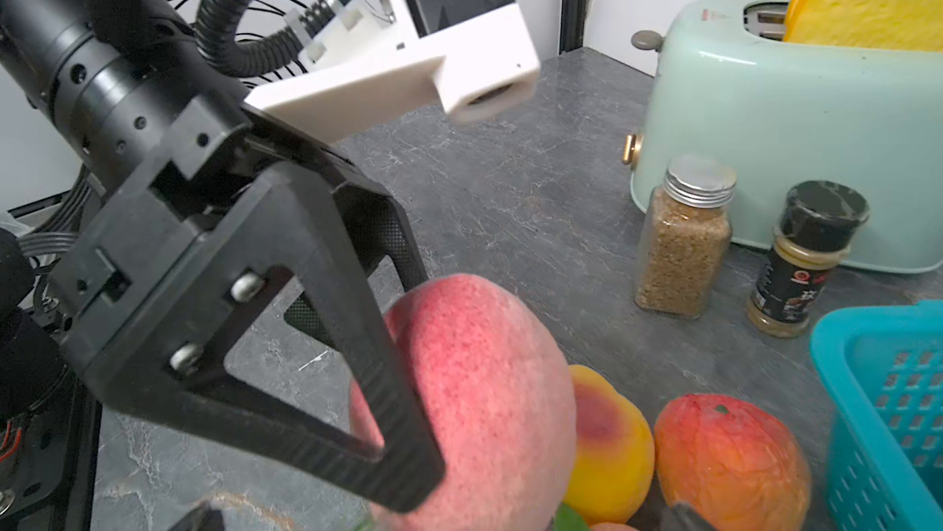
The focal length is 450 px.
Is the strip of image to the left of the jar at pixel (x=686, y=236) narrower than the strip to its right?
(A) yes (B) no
(B) no
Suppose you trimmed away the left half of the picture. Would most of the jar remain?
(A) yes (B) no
(A) yes
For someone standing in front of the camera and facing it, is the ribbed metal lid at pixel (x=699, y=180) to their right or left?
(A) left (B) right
(A) left
